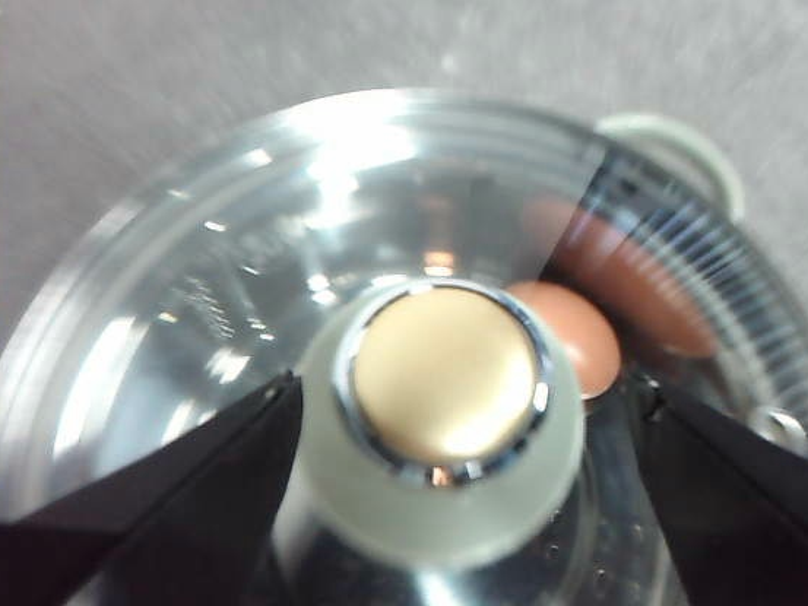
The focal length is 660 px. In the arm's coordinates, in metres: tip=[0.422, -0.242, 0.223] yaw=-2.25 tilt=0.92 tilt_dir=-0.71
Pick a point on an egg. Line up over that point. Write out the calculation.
Egg: at (577, 324)
Where the gripper would land: (462, 402)
Offset right in the picture ≈ 0.050 m
Offset up in the picture ≈ 0.070 m
Picture right, in the arm's axes = (cos(yaw), sin(yaw)) = (cos(-2.25), sin(-2.25)) = (-0.628, -0.778)
Picture up, in the arm's axes = (-sin(yaw), cos(yaw)) = (0.778, -0.628)
Move = offset right * picture right + offset up * picture up = 0.050 * (-0.628, -0.778) + 0.070 * (0.778, -0.628) = (0.023, -0.083) m
New position = tip + move = (0.422, -0.242) + (0.023, -0.083) = (0.445, -0.325) m
Distance to move = sqrt(0.023^2 + (-0.083)^2) = 0.086 m
Lined up to begin with (within 0.02 m)? 0.086 >= 0.02, so no
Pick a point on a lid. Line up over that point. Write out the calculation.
Lid: at (208, 284)
Where the gripper would land: (462, 402)
Offset right in the picture ≈ -0.085 m
Offset up in the picture ≈ 0.067 m
Picture right, in the arm's axes = (cos(yaw), sin(yaw)) = (cos(-2.25), sin(-2.25)) = (-0.628, -0.778)
Picture up, in the arm's axes = (-sin(yaw), cos(yaw)) = (0.778, -0.628)
Move = offset right * picture right + offset up * picture up = -0.085 * (-0.628, -0.778) + 0.067 * (0.778, -0.628) = (0.106, 0.024) m
New position = tip + move = (0.422, -0.242) + (0.106, 0.024) = (0.528, -0.218) m
Distance to move = sqrt(0.106^2 + 0.024^2) = 0.109 m
Lined up to begin with (within 0.02 m)? 0.109 >= 0.02, so no
